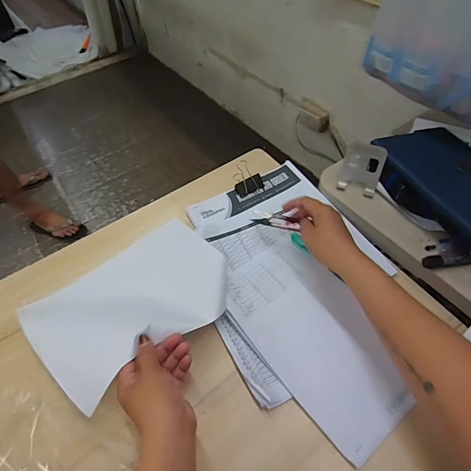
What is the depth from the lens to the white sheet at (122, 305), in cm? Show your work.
Edge pixels: (47, 370), (210, 245)
True size parallel to the image plane ≈ 29.0 cm
Apparent size = √((210 − 47)² + (370 − 245)²) = 205 px
Focal length ≈ 360 px
Distance = focal length × true size / apparent size = 360 × 29.0 / 205 = 50.9 cm
